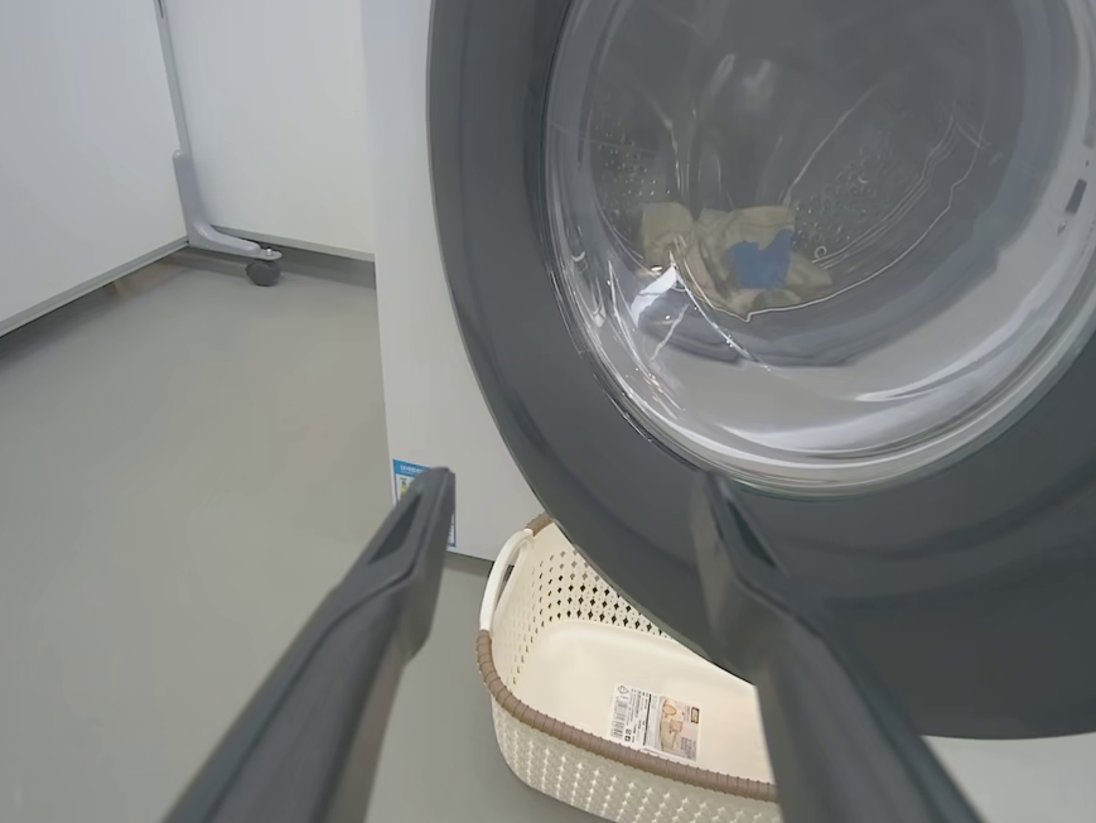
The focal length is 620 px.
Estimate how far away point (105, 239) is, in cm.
106.1
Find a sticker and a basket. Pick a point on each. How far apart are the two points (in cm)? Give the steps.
Sticker: pixel (652, 718), depth ≈ 55.1 cm
Basket: pixel (585, 670), depth ≈ 58.7 cm
Offset in the image plane ≈ 6.5 cm
Depth offset = 58.7 − 55.1 = 3.6 cm
Total distance = √(offset in the image plane² + depth offset²) = √(6.5² + 3.6²) = 7.4 cm
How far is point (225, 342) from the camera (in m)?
1.04
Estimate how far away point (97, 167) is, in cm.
101.2
